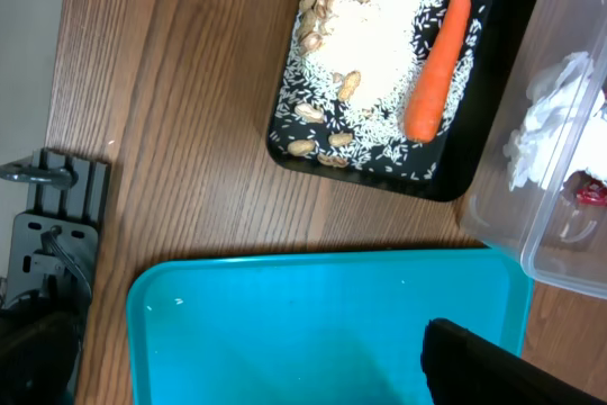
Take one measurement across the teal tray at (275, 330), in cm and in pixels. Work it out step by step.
Actual size ≈ 41.5 cm
Opposite edges: (130, 333), (525, 325)
Size in pixels = sqrt((525 - 130)^2 + (333 - 325)^2) = 395 px
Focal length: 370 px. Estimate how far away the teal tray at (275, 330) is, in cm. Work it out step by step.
Depth = focal length * actual size / size in pixels = 370 * 41.5 / 395 = 38.9 cm
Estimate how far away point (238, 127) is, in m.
0.328
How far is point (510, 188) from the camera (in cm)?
31.9
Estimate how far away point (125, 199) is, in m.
0.332
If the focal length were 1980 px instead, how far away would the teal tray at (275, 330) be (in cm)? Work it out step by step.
Depth = focal length * actual size / size in pixels = 1980 * 41.5 / 395 = 208.0 cm
